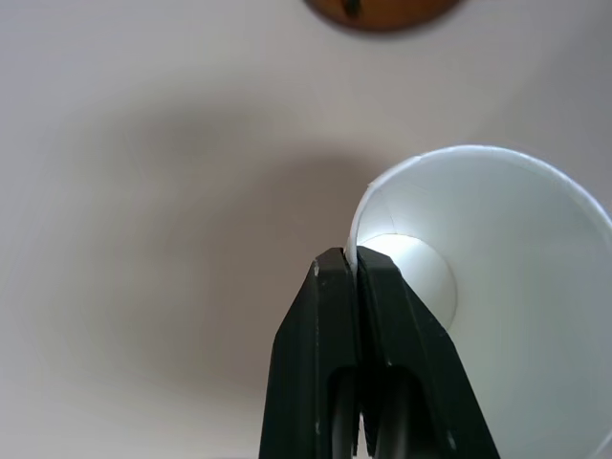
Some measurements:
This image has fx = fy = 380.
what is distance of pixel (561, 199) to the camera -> The depth is 3.3 inches.
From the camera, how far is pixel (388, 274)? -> Estimated at 2.9 inches.
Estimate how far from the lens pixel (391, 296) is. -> 2.7 inches, roughly.
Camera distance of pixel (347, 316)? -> That's 2.6 inches.
